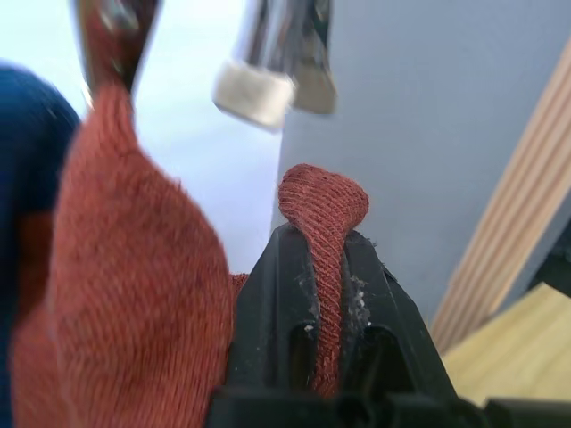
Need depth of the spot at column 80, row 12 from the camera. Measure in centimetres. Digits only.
6.3
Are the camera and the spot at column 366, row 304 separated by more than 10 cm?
no
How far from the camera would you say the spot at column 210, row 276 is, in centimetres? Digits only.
6.2
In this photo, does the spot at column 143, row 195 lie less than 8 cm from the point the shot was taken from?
yes
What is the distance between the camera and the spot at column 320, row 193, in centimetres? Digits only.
8.6
